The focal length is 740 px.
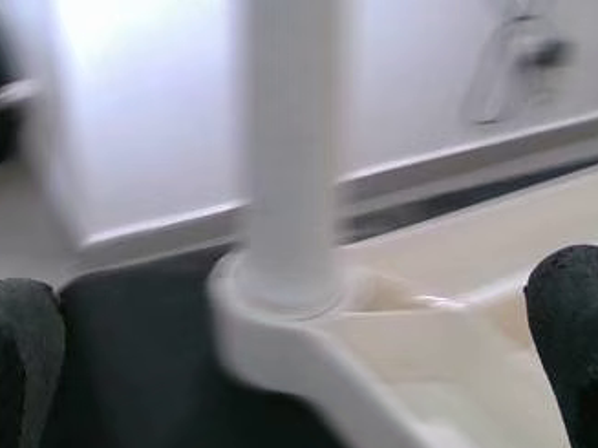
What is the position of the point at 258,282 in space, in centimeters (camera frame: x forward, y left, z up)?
(30.6, 1.7, -2.4)

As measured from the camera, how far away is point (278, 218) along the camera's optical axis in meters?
0.30

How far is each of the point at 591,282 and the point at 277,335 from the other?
0.687 feet

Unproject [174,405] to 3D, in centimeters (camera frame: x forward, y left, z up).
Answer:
(28.7, 4.9, -7.0)

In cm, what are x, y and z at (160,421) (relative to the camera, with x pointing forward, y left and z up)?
(28.0, 5.3, -7.5)

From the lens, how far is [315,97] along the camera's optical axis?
0.28 meters

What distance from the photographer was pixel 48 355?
0.09m

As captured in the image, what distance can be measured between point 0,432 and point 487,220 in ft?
0.96

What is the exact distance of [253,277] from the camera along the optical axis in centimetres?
30.8

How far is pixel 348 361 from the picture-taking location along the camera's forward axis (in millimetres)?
273

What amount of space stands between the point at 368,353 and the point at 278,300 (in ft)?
0.13

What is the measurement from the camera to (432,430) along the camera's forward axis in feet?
0.82

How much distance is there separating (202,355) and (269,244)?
0.05 meters

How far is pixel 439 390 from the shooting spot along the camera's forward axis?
11.65 inches

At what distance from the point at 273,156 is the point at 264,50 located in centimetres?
4.2

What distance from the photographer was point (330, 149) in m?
0.30

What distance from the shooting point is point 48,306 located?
92 mm
